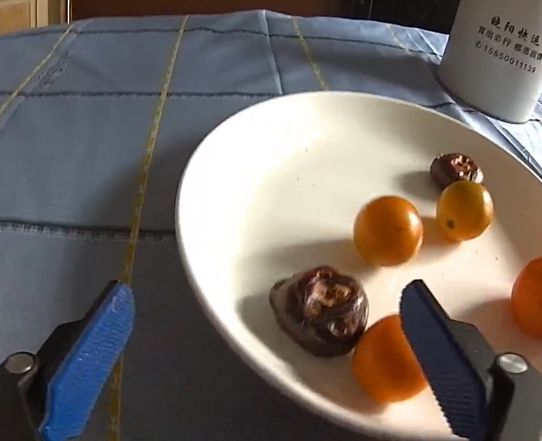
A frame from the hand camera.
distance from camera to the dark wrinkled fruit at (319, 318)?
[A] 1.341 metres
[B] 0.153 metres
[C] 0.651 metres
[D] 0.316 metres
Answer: [B]
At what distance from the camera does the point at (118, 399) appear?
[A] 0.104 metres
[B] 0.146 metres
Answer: [B]
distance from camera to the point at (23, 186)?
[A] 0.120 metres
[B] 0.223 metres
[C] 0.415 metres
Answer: [B]
